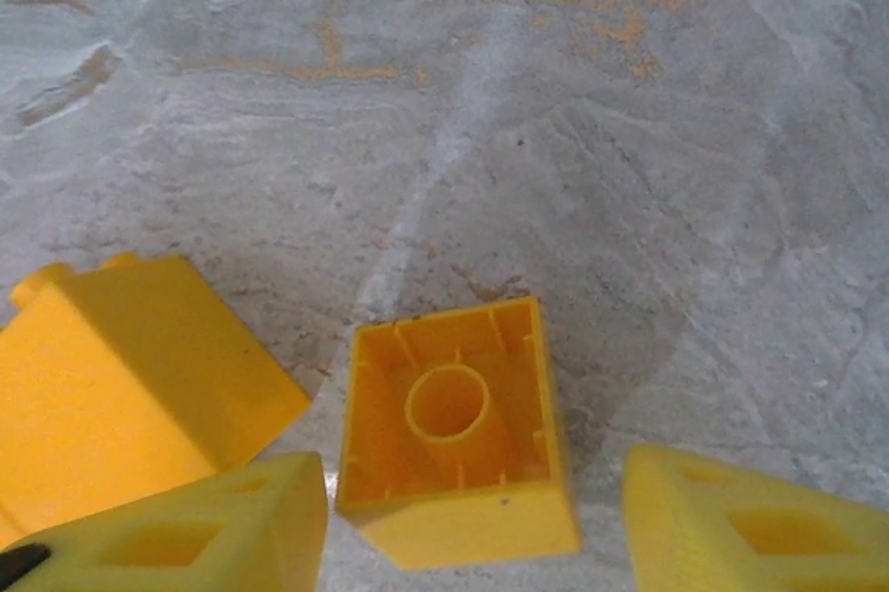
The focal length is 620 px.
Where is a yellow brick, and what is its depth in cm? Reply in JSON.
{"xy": [454, 469], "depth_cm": 9.2}
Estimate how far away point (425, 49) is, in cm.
10.7
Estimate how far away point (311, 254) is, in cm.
11.4
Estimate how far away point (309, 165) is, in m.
0.112
